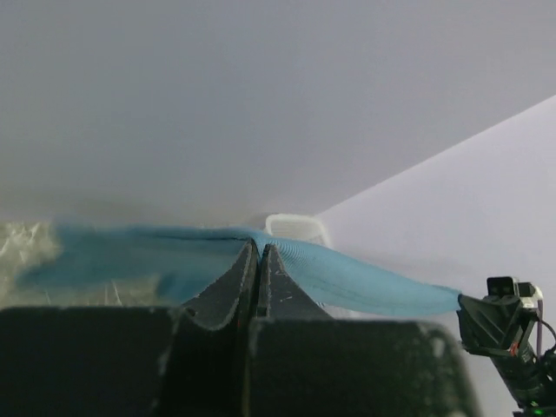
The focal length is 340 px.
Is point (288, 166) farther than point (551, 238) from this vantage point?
No

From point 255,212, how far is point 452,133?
0.456m

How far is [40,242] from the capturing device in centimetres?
50.7

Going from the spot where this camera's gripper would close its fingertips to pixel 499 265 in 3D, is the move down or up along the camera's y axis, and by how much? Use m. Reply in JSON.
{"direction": "down", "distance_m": 0.101}

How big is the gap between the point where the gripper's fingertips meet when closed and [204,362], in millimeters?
101

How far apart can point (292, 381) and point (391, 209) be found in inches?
35.37

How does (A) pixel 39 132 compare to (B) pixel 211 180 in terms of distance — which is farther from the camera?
(B) pixel 211 180

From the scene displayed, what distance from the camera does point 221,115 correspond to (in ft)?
1.324

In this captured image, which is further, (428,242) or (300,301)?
(428,242)

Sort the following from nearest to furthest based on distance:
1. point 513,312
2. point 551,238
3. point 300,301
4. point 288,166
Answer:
point 300,301 → point 513,312 → point 288,166 → point 551,238

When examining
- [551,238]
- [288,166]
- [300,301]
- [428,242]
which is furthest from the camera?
[428,242]

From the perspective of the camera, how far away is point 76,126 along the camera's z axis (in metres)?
0.348

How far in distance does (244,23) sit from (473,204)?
2.244 feet

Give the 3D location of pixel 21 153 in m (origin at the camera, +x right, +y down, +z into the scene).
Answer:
(-0.276, -0.062, 0.363)

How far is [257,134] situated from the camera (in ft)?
1.545

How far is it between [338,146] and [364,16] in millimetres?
279

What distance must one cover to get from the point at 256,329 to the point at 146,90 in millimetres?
348

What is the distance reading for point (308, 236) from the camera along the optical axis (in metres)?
1.001

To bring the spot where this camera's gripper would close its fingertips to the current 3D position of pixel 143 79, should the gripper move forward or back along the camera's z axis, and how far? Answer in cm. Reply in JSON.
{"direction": "forward", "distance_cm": 16.6}

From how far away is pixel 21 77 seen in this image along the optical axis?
0.907 ft

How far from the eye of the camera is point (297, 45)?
0.334 metres

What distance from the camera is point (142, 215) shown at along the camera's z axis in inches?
24.26

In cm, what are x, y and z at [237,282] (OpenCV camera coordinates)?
(-1.1, 2.1, 9.7)

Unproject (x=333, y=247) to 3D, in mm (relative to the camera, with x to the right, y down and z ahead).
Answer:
(162, 104, 977)

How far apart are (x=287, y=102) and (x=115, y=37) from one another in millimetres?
207

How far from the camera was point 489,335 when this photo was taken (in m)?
0.443

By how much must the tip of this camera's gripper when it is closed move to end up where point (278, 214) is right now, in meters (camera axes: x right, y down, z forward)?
(0.010, -0.009, 0.701)
